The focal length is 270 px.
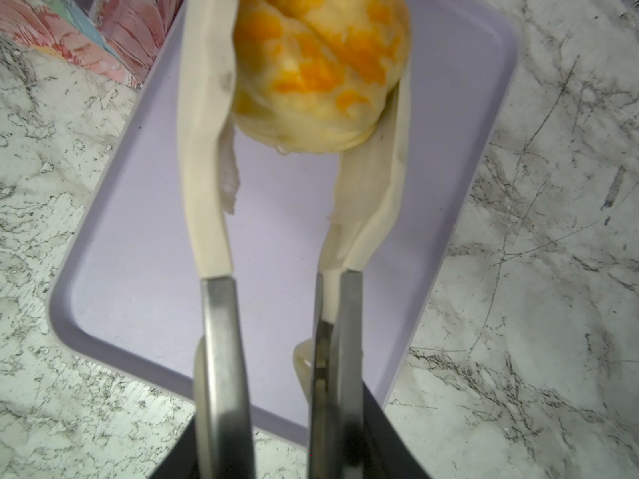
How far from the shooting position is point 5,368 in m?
0.181

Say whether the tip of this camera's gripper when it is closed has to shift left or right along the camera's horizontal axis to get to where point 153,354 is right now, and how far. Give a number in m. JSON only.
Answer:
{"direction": "left", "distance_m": 0.119}

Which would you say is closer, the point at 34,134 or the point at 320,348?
the point at 320,348

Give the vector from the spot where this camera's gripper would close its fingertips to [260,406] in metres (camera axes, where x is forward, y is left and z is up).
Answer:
(0.122, 0.038, -0.079)

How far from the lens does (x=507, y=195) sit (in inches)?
10.41

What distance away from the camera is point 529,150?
0.268 m

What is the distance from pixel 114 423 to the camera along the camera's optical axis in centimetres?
19.8

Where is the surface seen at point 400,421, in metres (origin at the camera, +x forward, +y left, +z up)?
(0.246, -0.068, -0.147)

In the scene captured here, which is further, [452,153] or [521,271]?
[521,271]

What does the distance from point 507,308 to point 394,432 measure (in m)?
0.249

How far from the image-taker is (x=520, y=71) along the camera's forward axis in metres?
0.266

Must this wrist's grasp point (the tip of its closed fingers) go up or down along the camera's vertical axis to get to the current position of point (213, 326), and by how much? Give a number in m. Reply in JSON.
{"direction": "up", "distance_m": 0.032}

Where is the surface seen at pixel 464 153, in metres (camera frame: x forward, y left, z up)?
(0.249, -0.126, 0.071)

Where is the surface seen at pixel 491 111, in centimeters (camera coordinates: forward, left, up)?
(25.0, -14.9, 10.6)

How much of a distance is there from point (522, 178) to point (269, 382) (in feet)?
0.929

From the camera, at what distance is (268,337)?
217mm

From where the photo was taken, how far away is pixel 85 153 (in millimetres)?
189

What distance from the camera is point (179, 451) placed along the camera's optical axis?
59 millimetres

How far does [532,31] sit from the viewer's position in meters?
0.268

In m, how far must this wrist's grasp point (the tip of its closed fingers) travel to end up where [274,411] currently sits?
0.152

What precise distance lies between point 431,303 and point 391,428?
7.77 inches

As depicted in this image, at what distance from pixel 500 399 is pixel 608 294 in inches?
5.58

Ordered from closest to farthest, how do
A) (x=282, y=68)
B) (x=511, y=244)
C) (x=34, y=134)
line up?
(x=282, y=68) < (x=34, y=134) < (x=511, y=244)

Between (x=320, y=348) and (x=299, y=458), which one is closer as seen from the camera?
(x=320, y=348)

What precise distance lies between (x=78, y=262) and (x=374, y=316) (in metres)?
0.239

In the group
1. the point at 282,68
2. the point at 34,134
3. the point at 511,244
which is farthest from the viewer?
the point at 511,244

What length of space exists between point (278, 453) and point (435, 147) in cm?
27.7
